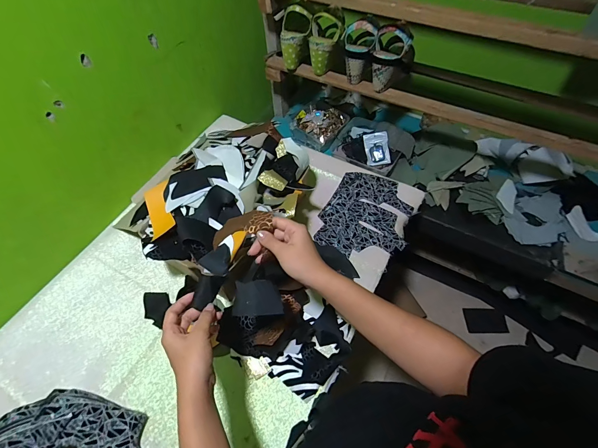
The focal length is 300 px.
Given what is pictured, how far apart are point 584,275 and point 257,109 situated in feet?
3.396

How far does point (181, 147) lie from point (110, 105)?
0.718 feet

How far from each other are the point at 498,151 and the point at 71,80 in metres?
1.088

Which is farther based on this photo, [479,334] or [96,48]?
[479,334]

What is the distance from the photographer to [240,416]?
504 millimetres

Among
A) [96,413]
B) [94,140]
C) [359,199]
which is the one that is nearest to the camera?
[96,413]

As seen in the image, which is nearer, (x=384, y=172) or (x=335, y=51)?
(x=335, y=51)

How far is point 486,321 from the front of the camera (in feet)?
4.239

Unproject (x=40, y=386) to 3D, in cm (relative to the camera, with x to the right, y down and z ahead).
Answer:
(-46.0, 29.0, 53.5)

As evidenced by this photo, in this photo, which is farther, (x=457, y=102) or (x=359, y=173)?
(x=457, y=102)

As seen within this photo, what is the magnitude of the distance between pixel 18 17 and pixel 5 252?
1.311ft

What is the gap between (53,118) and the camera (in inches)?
20.33

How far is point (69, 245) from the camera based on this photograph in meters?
0.649

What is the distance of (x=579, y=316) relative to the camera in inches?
39.57

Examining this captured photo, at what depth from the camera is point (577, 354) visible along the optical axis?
1.186 m

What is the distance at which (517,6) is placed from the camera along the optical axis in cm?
61.2

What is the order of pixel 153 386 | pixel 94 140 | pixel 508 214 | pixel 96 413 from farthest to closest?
pixel 508 214 → pixel 94 140 → pixel 153 386 → pixel 96 413

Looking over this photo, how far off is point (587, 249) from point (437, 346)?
0.701m

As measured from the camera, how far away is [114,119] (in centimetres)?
60.8

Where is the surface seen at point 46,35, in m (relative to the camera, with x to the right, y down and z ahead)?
(-0.388, -0.290, 0.462)

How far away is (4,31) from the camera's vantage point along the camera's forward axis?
42.2 centimetres

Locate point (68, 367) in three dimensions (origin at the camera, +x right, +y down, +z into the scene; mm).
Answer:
(-422, 263, 550)

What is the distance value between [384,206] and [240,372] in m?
0.471
